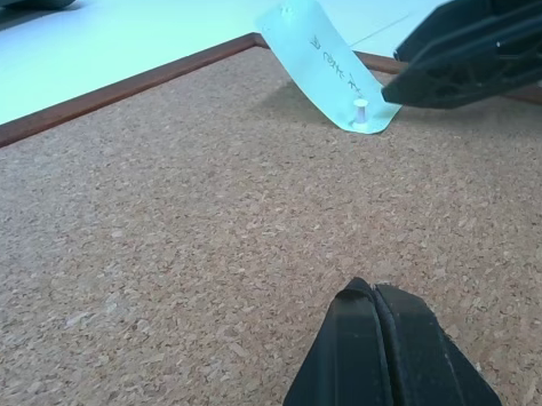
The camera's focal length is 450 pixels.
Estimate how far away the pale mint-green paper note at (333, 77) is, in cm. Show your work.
Physical size ≈ 7.0 cm
Opposite edges: (277, 6), (377, 131)
Size in pixels = √((377 - 277)² + (131 - 6)²) = 160 px
Depth = focal length · physical size / size in pixels = 450 · 7.0 / 160 = 19.7 cm
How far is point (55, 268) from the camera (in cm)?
13.4
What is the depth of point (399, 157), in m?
0.18
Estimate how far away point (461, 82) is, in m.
0.18
